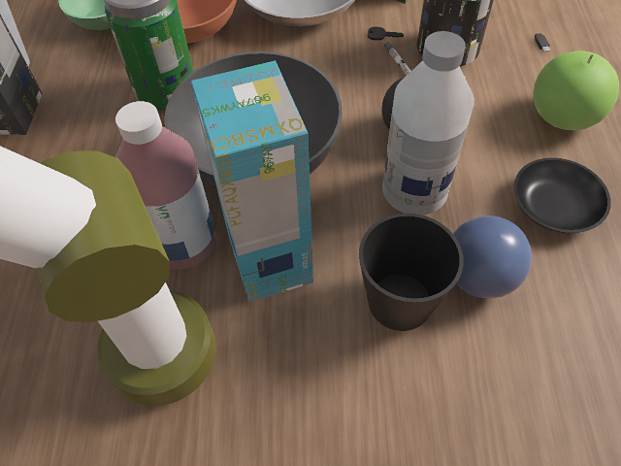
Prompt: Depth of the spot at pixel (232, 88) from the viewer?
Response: The z-distance from the camera to the spot at pixel (232, 88) is 15.3 in.

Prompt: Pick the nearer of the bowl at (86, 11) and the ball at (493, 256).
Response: Weighing the bowl at (86, 11) against the ball at (493, 256) for camera distance, the nearer is the ball.

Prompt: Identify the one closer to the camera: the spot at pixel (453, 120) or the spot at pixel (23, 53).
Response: Depth-wise, of the spot at pixel (453, 120) and the spot at pixel (23, 53), the nearer is the spot at pixel (453, 120).

